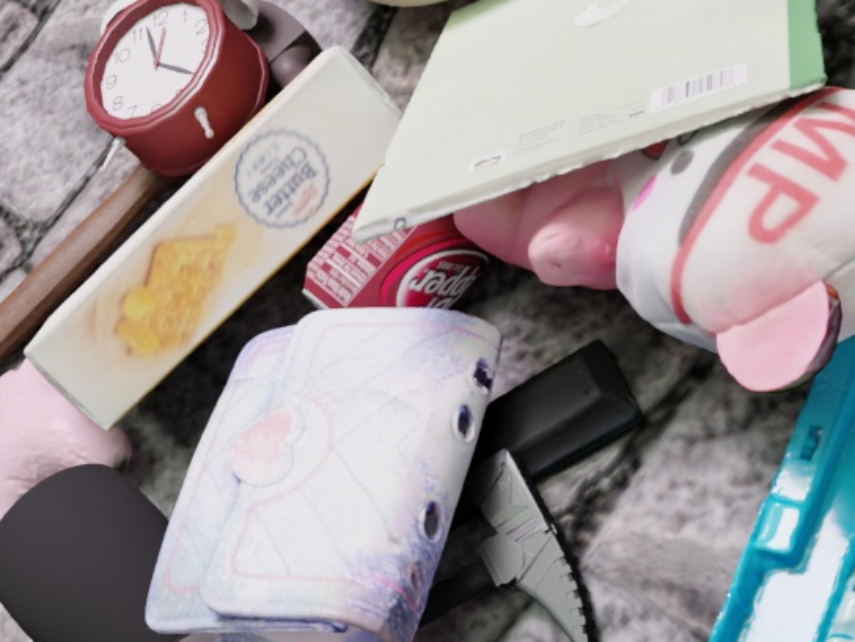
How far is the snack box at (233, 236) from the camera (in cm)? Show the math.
Edge pixels: (59, 391), (378, 86)
Physical size ≈ 21.9 cm
Size in the image = √((378 − 59)² + (391 − 86)²) = 441 px
Focal length ≈ 1440 px
Depth = focal length × physical size / size in the image = 1440 × 21.9 / 441 = 71.5 cm
